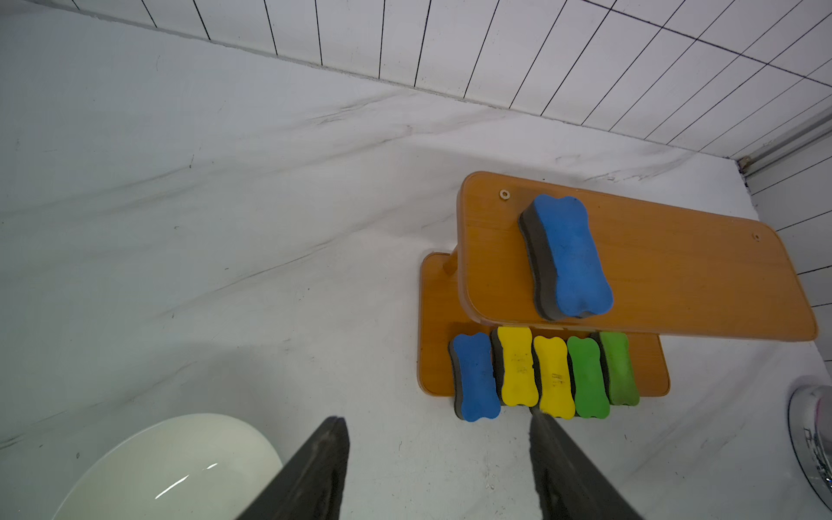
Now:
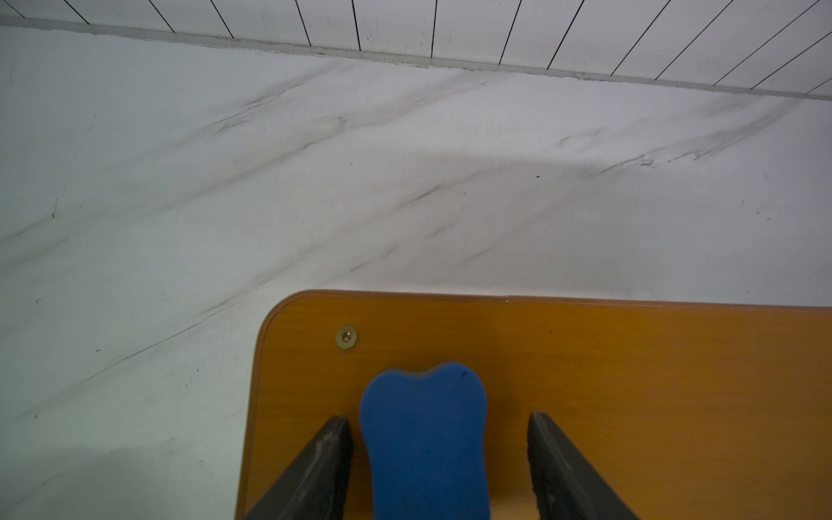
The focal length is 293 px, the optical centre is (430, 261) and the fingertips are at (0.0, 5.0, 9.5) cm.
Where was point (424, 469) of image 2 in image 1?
[566, 231]
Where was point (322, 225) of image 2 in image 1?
[399, 195]
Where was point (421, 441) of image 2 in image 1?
[563, 220]
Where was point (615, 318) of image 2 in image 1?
[628, 203]
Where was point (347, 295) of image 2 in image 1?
[502, 176]
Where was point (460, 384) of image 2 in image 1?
[574, 202]
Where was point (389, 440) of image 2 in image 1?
[550, 218]
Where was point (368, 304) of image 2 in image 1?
[513, 181]
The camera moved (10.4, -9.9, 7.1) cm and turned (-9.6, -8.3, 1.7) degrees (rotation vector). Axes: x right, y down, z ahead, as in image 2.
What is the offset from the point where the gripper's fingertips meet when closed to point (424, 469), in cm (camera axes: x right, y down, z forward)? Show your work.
In image 1: (566, 231)
Lens distortion: small
Corrected for the turn = (566, 231) rotated by (9.6, 8.3, -1.7) degrees = (626, 170)
Parallax in y = 170 - 469 = -299 px
Pixels from centre = 170 - 261 = -91 px
Depth = (focal length · move down - pixels from centre · move ahead) / parallax = (293 · (-9.9) - (-91) · 7.1) / (-299) = (-2900.7 - (-646.1)) / (-299) = -2254.6 / (-299) = 7.5 cm
Right of the camera ≈ -0.2 cm
Down from the camera ≈ 5.0 cm
Offset = (right, down, depth) - fingertips = (-0.2, 5.0, 7.5) - (0.0, 5.0, 9.5) = (-0.2, 0.0, -2.0) cm
Between the fingers? yes
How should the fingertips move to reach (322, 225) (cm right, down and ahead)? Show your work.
In image 1: (399, 195)
Lens distortion: small
Corrected for the turn = (399, 195) rotated by (9.6, 8.3, -1.7) degrees = (438, 142)
Parallax in x = 438 - 322 = 116 px
Pixels from centre = 438 - 430 = 8 px
Depth = (focal length · move right - pixels from centre · move ahead) / parallax = (293 · 10.4 - 8 · 7.1) / 116 = (3047.2 - 56.8) / 116 = 2990.4 / 116 = 25.8 cm
Right of the camera ≈ -9.5 cm
Down from the camera ≈ -2.9 cm
Offset = (right, down, depth) - fingertips = (-9.5, -2.9, 25.8) - (0.0, 5.0, 9.5) = (-9.5, -7.9, 16.3) cm
Between the fingers? no
